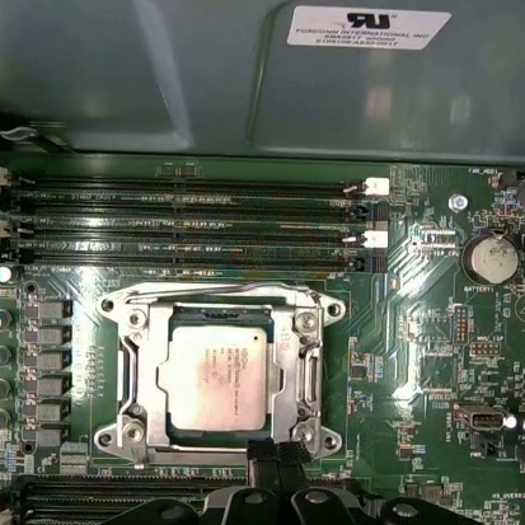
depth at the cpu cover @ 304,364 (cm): 20.5
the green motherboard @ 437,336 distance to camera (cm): 21.4
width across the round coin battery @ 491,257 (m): 0.024
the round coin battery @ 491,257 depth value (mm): 208
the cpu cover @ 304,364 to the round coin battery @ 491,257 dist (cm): 9.0
